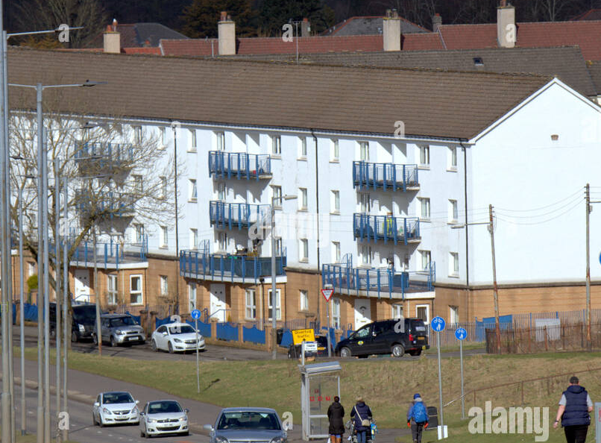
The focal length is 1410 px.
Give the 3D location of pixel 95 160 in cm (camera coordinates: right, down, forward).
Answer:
(-1028, -304, 7047)

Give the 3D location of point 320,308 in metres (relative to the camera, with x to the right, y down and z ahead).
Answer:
(1.01, 4.43, 71.73)

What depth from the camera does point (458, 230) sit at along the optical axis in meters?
66.8

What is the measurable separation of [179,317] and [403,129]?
14.9 metres

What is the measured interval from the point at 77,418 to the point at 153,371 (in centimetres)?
905

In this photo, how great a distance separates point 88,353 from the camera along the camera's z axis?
225 feet

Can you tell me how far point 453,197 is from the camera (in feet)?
222

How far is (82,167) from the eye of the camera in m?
71.9

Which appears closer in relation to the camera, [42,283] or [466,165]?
[42,283]

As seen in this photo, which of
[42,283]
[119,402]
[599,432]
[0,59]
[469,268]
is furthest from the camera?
[469,268]

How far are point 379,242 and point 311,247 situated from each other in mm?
4678

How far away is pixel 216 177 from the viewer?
7876 centimetres

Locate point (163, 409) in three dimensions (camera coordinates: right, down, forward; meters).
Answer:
(-4.56, 6.25, 46.77)

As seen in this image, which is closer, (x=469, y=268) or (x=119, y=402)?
(x=119, y=402)

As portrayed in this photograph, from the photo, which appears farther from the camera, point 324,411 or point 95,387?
point 95,387

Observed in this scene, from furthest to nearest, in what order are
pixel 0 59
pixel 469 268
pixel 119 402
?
pixel 469 268, pixel 119 402, pixel 0 59

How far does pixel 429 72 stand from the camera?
7294 cm

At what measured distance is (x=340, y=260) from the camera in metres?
73.7

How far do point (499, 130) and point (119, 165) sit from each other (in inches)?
766

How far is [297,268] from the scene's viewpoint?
7409 cm

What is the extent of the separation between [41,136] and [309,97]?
39.6 meters

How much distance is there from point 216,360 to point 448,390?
1793 cm

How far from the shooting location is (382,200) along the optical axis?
71.7m
